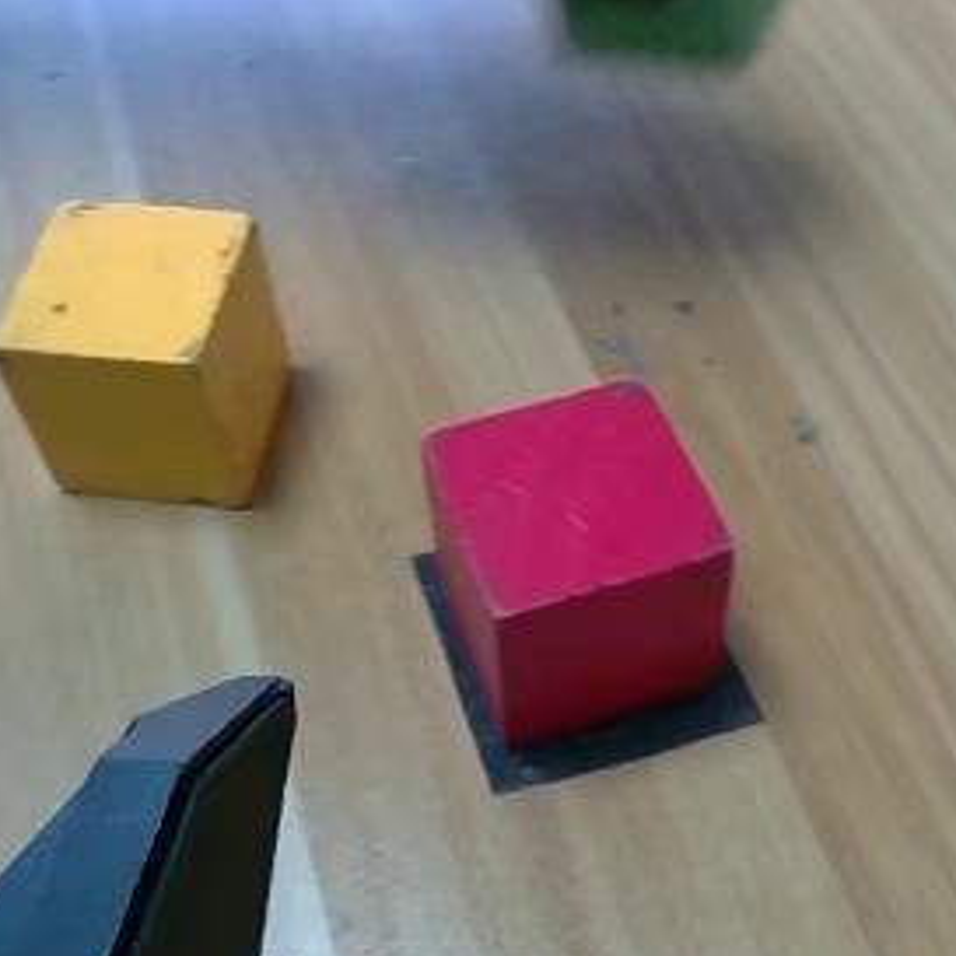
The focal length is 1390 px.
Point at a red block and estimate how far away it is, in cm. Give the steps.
Location: (583, 551)
Edges: (535, 402), (634, 709)
Size in pixels = sqrt((634 - 535)**2 + (709 - 402)**2) = 323 px
Actual size ~ 5.4 cm
Distance = focal length * actual size / size in pixels = 1390 * 5.4 / 323 = 23.2 cm
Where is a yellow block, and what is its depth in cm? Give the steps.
Location: (141, 341)
Edges: (129, 494), (153, 208)
Size in pixels = sqrt((153 - 129)**2 + (494 - 208)**2) = 287 px
Actual size ~ 5.3 cm
Distance = focal length * actual size / size in pixels = 1390 * 5.3 / 287 = 25.7 cm
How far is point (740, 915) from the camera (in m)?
0.221
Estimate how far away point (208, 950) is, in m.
0.100
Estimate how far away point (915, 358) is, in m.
0.290
